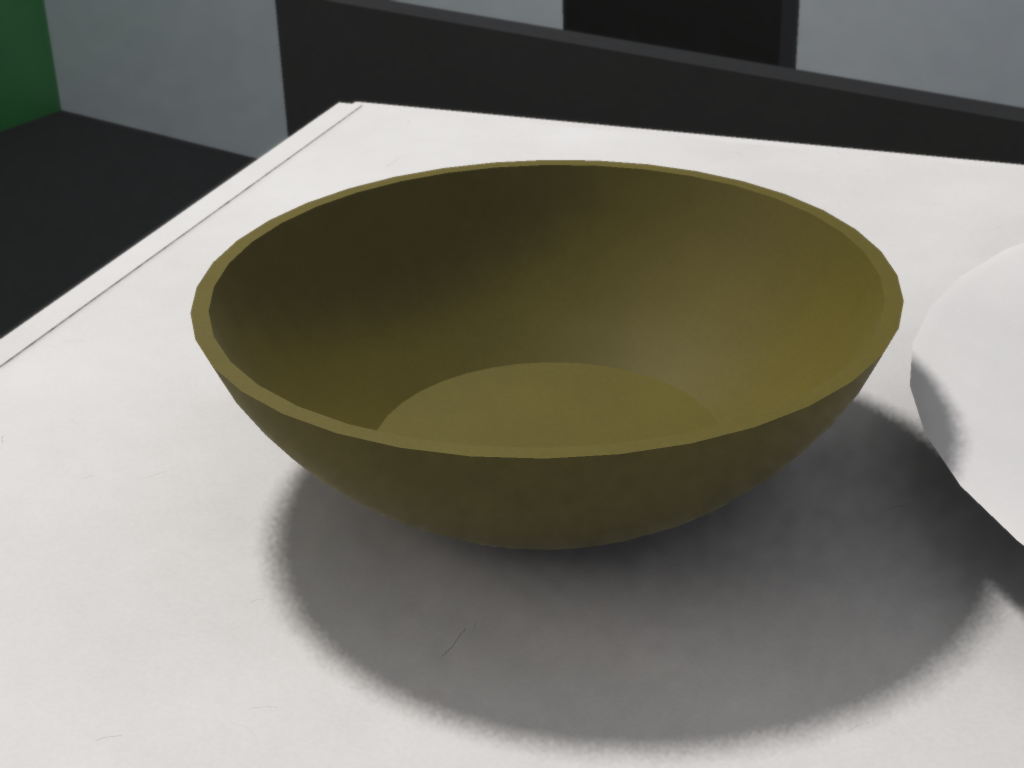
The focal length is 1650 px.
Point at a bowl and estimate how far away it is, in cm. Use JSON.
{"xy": [547, 343], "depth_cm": 32.8}
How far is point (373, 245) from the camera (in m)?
0.324
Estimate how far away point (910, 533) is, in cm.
27.6
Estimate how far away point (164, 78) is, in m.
3.923
